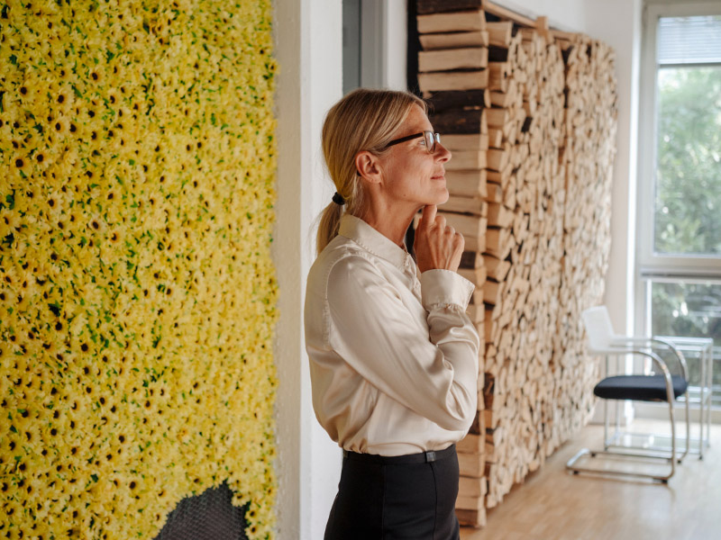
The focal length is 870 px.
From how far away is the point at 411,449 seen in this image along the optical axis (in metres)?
1.46

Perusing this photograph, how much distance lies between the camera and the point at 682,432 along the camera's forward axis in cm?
550

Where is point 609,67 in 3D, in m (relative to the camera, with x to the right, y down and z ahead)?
(1.57, -1.28, 5.50)

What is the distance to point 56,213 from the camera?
1887mm

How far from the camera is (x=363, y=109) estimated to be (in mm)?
1549

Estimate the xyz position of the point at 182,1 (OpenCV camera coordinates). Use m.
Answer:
(-0.46, -0.70, 2.23)

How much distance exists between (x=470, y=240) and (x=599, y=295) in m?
2.38

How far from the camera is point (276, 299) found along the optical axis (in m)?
2.65

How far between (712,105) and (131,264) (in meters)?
4.83

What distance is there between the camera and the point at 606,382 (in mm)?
4653

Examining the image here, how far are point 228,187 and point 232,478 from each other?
33.0 inches

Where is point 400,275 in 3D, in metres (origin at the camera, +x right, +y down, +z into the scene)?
(0.07, 0.01, 1.52)

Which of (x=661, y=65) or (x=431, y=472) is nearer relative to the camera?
(x=431, y=472)

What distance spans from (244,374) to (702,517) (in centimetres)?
243

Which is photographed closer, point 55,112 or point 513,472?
point 55,112

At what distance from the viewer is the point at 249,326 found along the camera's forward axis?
101 inches

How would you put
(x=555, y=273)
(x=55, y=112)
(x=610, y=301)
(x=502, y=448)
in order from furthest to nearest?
(x=610, y=301) → (x=555, y=273) → (x=502, y=448) → (x=55, y=112)

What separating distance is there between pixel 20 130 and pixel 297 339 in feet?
3.66

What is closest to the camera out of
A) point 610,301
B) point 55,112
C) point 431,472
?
point 431,472

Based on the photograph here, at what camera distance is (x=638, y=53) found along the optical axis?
19.1 feet

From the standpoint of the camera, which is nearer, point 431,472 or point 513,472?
point 431,472

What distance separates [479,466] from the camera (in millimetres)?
3666

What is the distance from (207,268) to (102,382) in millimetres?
473
